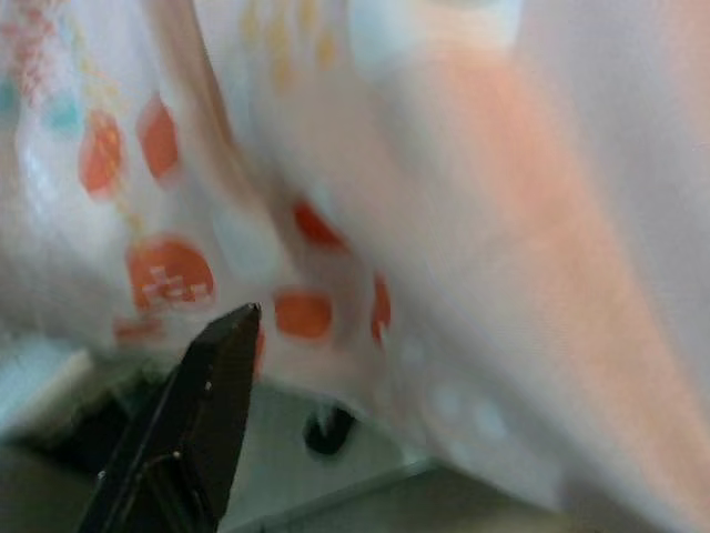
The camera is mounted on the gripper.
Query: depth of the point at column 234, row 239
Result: About 15.5 centimetres.
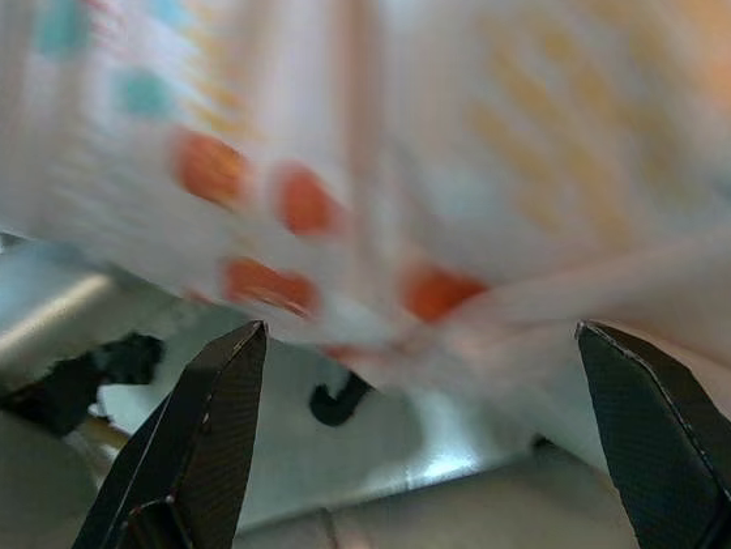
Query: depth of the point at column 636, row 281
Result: About 9.6 centimetres.
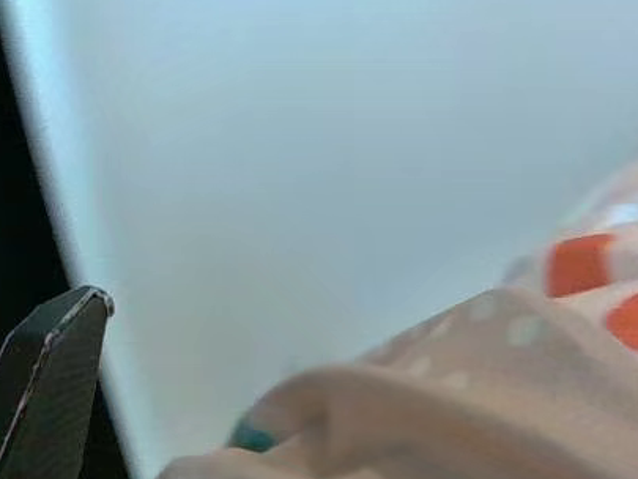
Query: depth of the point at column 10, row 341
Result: About 8.5 centimetres.
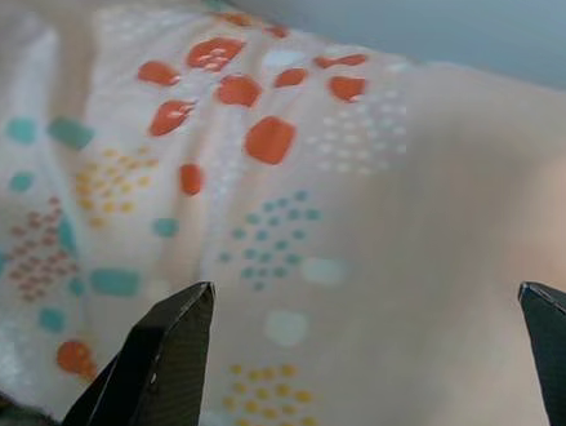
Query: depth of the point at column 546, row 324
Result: About 9.5 centimetres.
